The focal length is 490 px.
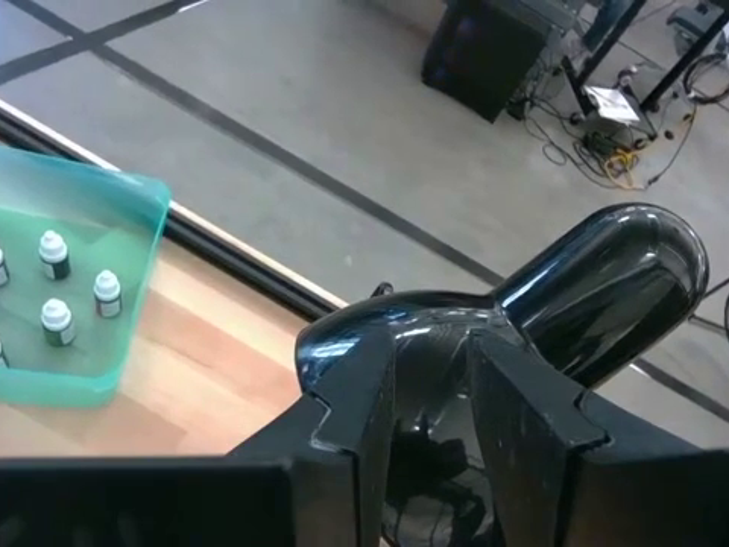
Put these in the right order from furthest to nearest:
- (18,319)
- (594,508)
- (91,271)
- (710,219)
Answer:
(710,219) → (91,271) → (18,319) → (594,508)

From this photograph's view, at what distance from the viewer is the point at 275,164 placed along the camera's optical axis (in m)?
1.841

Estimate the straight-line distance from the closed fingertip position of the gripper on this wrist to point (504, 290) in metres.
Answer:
0.091

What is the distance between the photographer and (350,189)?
189.7 centimetres

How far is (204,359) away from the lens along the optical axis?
42.2 centimetres

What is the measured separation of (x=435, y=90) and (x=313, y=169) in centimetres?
104.9

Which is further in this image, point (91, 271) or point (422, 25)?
point (422, 25)

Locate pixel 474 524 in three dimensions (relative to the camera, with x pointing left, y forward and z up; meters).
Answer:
(-0.042, 0.185, -0.095)

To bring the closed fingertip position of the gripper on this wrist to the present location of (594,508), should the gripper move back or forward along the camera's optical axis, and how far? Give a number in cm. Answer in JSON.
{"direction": "back", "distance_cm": 5.2}

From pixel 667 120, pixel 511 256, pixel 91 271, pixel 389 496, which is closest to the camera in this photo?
pixel 389 496

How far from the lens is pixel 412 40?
282.0 centimetres

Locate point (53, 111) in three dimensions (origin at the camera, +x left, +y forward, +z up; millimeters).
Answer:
(1005, 1649, 525)

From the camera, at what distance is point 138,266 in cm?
45.2

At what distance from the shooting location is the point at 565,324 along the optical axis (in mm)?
180

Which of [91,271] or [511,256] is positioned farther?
[511,256]

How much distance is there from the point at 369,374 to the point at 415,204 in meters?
1.934

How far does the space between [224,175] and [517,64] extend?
1521 mm

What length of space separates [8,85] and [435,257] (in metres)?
1.531

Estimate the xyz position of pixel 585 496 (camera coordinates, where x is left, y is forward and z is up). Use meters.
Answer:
(-0.027, 0.059, -0.027)

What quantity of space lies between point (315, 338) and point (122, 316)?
298 mm

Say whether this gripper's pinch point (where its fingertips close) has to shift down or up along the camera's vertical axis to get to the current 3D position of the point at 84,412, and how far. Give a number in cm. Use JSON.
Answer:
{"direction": "down", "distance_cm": 8.3}

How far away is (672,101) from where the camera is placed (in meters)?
3.259

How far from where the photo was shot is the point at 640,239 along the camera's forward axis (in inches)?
6.96

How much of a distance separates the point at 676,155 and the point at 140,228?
11.845 ft

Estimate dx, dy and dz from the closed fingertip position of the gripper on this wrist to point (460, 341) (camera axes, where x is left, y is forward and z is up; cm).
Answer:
(-1.8, 7.1, -0.7)

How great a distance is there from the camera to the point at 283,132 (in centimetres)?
196.9

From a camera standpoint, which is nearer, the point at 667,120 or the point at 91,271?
the point at 91,271
